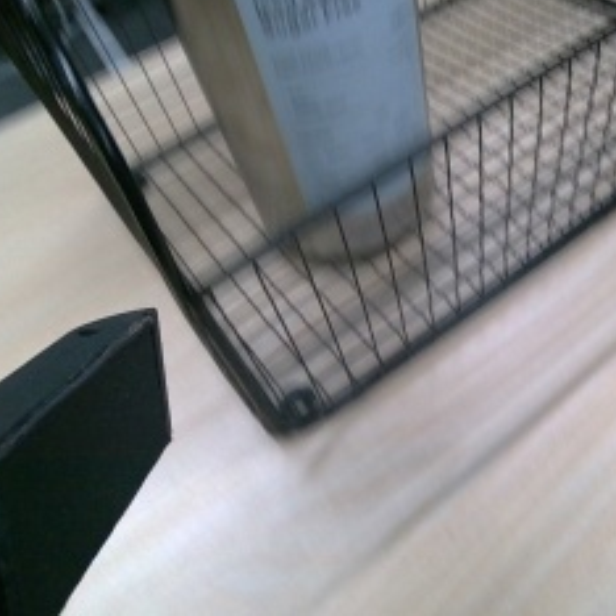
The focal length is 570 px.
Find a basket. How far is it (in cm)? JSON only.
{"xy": [285, 380], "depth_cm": 23.7}
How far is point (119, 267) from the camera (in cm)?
28.9
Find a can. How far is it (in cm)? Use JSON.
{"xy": [338, 103], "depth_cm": 19.2}
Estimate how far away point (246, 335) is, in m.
0.253
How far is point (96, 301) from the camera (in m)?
0.278
